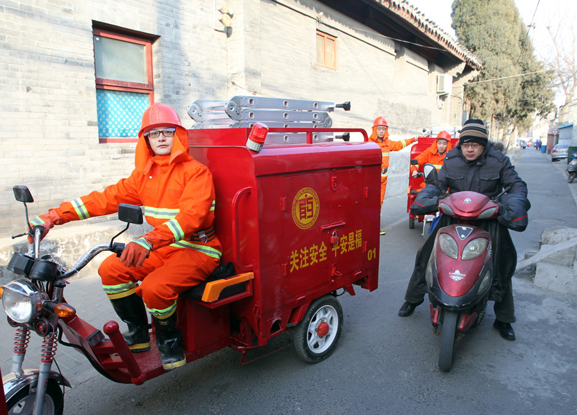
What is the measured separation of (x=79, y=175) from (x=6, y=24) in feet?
6.85

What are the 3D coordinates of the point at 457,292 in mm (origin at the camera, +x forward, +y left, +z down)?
(3324, -1309, 661)

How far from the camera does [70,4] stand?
5988 millimetres

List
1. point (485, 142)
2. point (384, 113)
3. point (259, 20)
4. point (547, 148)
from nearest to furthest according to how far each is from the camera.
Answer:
point (485, 142) → point (259, 20) → point (384, 113) → point (547, 148)

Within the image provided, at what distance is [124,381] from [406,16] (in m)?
13.3

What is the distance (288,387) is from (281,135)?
6.54ft

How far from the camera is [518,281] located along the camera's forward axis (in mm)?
5414

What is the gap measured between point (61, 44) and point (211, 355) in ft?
15.7

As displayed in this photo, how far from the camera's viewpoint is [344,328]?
429 cm

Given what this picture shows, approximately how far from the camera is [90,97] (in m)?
6.27

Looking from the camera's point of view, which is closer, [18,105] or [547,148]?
[18,105]

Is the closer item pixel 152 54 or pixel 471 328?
pixel 471 328

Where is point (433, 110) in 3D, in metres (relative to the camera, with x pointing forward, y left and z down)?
(19.78, -6.67, -4.49)

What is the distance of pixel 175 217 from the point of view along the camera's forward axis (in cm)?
276

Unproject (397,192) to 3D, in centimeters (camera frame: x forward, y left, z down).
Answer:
(1377, -349, -49)

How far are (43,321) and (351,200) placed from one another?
96.2 inches

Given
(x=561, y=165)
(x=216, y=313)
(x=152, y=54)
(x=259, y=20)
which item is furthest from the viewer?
(x=561, y=165)

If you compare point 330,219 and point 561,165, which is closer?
point 330,219

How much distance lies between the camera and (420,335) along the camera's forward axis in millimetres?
4105

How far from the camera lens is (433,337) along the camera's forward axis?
13.3 ft

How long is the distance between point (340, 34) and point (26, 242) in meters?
9.95

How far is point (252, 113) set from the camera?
3.49 metres

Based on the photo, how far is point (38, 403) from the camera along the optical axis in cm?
228
